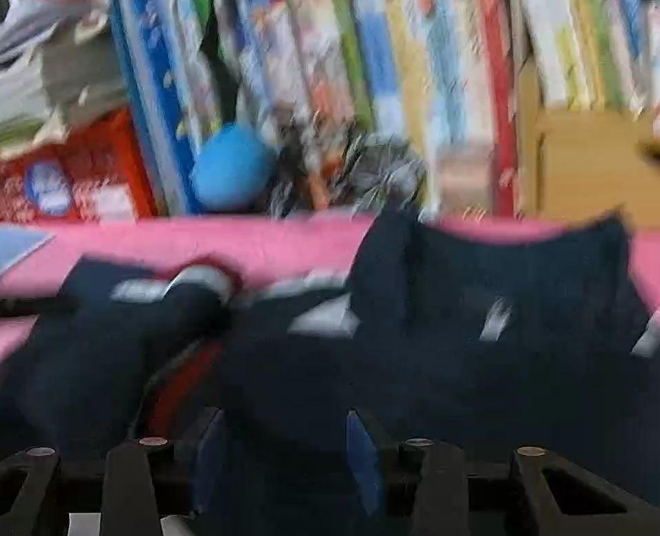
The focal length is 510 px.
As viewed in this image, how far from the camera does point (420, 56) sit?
39.9cm

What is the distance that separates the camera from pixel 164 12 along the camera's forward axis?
414mm

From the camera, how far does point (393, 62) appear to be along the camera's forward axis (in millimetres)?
414

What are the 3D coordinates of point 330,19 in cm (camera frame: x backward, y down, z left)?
(-40.5, -21.2, -0.4)

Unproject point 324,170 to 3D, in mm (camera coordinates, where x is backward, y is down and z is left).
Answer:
(-470, -90, 5)

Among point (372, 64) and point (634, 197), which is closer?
point (634, 197)

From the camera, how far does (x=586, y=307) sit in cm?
23.7

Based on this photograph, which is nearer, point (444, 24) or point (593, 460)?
point (593, 460)

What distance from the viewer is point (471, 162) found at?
400mm

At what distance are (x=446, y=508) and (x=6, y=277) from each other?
568mm

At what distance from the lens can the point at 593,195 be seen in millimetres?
347

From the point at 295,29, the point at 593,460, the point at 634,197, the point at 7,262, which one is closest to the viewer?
the point at 593,460

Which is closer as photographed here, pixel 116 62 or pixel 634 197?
pixel 634 197

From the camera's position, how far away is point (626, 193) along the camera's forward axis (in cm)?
33.4

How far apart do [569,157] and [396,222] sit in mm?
147

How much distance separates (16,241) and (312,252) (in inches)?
16.88

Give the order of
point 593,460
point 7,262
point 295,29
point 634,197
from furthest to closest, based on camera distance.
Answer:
point 7,262
point 295,29
point 634,197
point 593,460

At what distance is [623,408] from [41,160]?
0.628 metres

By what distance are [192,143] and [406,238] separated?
263 millimetres

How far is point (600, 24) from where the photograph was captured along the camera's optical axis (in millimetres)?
341

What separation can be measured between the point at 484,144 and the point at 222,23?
0.821ft

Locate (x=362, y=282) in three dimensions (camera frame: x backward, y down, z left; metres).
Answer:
(-0.297, 0.008, -0.019)

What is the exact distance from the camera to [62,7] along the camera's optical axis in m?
0.424
